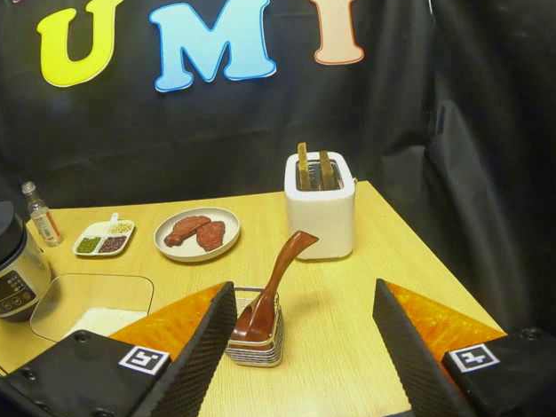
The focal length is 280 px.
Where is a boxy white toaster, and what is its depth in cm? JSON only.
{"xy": [321, 207], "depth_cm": 46.5}
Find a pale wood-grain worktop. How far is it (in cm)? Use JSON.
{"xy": [321, 385], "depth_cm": 25.6}
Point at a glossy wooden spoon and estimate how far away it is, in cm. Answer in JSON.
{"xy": [274, 287], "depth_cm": 31.6}
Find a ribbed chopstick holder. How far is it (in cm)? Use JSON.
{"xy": [255, 352], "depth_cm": 26.9}
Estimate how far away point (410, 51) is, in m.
0.822
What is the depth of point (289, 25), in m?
0.736
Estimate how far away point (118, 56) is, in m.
0.626
